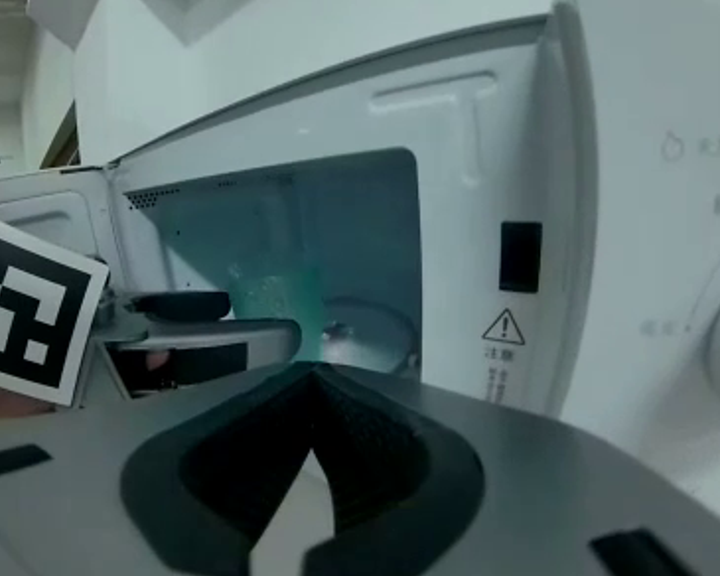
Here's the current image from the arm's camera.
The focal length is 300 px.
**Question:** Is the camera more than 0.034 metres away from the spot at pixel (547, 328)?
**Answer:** yep

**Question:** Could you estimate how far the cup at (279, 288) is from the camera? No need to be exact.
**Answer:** The camera sees the cup at (279, 288) at a depth of 0.21 metres.

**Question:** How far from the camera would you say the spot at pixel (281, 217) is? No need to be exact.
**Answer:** Relative to the camera, the spot at pixel (281, 217) sits at a depth of 0.43 metres.

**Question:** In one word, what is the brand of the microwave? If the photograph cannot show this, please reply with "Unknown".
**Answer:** Unknown

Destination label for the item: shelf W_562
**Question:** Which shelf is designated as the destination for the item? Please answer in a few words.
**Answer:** Shelf W_562

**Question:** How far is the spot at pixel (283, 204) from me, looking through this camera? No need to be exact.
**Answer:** The camera is separated from the spot at pixel (283, 204) by 0.42 metres.

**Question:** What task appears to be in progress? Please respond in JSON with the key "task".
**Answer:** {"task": "placing an item into or removing it from a microwave"}

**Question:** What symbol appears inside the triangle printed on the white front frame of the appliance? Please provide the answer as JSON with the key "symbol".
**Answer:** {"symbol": "exclamation mark"}

